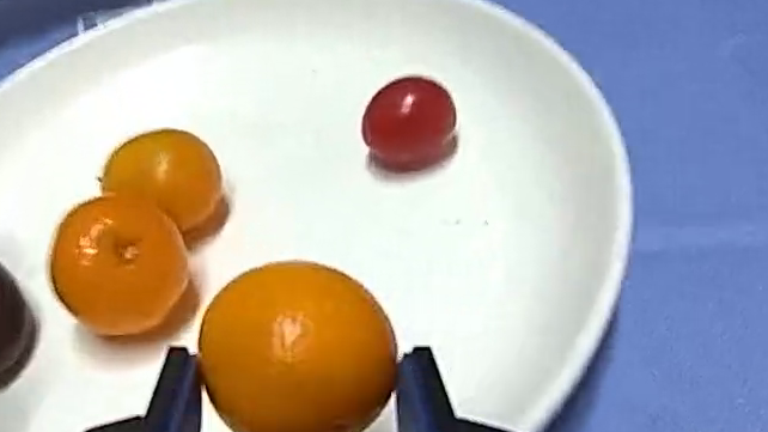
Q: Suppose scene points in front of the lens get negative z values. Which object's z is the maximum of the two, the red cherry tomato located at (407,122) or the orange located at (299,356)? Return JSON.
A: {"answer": "the orange"}
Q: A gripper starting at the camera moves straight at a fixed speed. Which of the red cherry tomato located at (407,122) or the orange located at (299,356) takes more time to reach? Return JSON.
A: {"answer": "the red cherry tomato"}
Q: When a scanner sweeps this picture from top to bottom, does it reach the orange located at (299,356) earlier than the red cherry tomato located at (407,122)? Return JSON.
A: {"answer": "no"}
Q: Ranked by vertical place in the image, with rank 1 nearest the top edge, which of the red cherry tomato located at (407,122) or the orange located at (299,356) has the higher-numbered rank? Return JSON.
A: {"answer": "the orange"}
